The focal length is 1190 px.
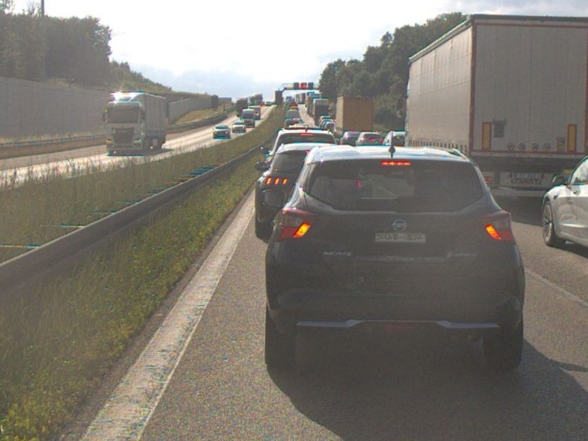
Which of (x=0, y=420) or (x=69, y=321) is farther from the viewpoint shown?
(x=69, y=321)

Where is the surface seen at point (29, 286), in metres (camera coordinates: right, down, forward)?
(-1.79, 0.42, 8.21)

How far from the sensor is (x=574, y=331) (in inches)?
386

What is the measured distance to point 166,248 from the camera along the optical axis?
14060mm

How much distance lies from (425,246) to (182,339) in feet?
8.13

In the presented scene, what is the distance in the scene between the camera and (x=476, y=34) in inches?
978

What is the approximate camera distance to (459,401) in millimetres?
7071

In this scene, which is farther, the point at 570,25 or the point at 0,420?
the point at 570,25

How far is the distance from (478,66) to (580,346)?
1637 centimetres

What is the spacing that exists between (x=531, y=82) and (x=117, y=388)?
18.8 metres

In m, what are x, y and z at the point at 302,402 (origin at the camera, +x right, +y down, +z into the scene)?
(0.05, 1.07, 7.46)

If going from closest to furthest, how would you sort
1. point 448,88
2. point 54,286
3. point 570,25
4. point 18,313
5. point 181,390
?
1. point 181,390
2. point 18,313
3. point 54,286
4. point 570,25
5. point 448,88

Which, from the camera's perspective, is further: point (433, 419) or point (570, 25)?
point (570, 25)

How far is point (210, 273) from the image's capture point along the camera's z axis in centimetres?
1358

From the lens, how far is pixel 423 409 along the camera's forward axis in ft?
22.7

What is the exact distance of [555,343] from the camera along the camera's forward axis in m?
9.12

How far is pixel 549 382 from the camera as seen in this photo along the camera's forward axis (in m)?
7.61

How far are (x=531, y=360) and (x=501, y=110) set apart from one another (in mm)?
17729

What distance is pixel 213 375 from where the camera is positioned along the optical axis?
780 cm

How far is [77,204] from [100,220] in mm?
734

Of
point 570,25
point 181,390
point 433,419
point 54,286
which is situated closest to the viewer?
point 433,419

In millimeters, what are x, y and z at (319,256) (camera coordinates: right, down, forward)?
(161, 214, 7492)

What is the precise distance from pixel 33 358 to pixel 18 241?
7.80 ft
